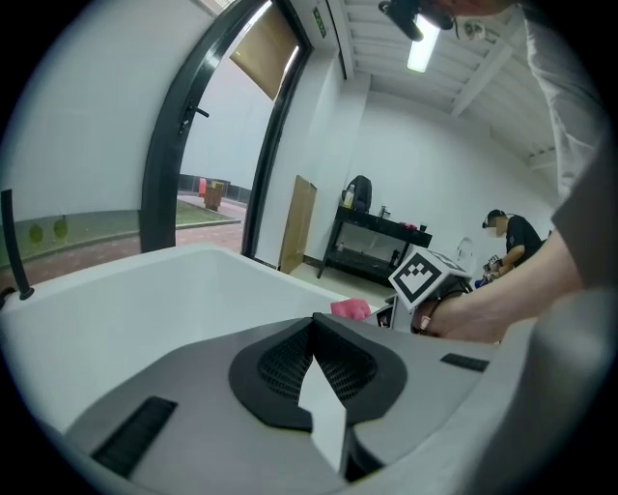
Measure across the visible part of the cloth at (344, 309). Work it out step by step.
Real size ≈ 7.5 cm
Opposite edges: (331, 309), (370, 309)
Size in the image = 370 - 331 = 39 px
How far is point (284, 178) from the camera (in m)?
1.153
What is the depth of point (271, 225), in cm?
125.7
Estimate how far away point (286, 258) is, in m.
1.358
